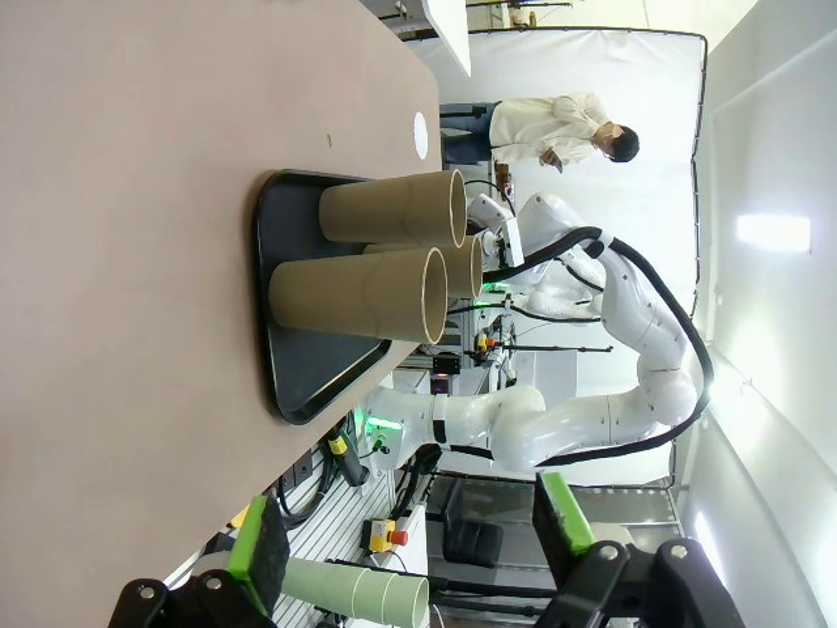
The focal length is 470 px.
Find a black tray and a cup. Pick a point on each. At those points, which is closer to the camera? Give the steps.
Black tray: at (309, 366), depth: about 53.5 cm
Cup: at (416, 209), depth: about 47.6 cm
Compare the depths: 47.6 < 53.5
Answer: cup
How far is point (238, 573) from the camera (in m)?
0.095
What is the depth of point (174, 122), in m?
0.302
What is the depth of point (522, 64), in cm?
282.3
